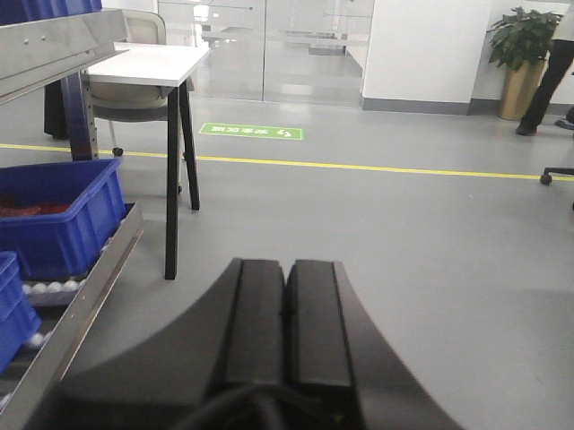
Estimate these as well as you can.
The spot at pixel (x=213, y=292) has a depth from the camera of 102 millimetres.
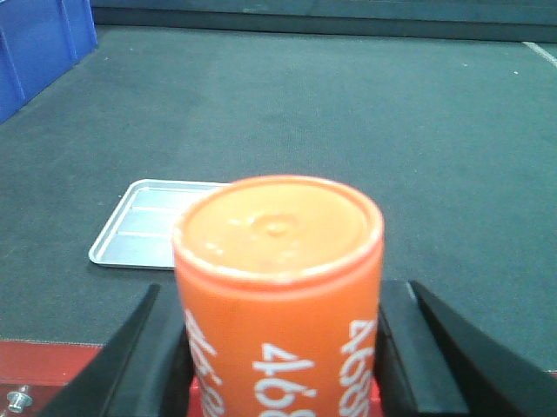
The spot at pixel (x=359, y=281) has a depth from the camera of 75 millimetres.
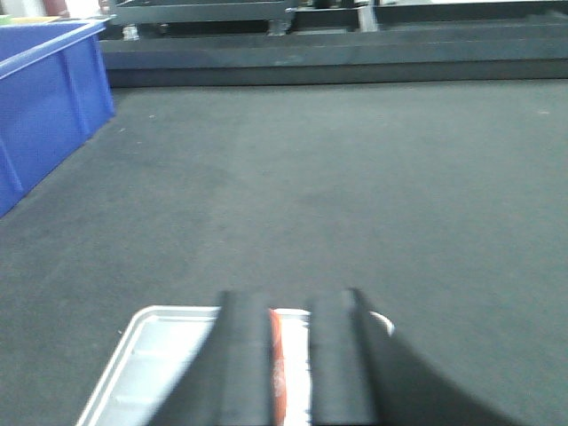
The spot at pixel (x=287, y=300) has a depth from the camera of 421 millimetres.
